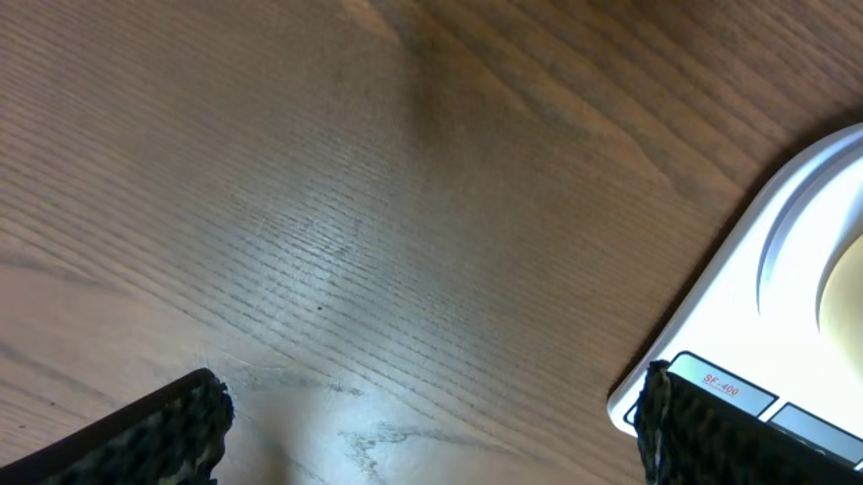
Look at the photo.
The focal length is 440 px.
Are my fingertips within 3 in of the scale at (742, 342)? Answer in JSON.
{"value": false}
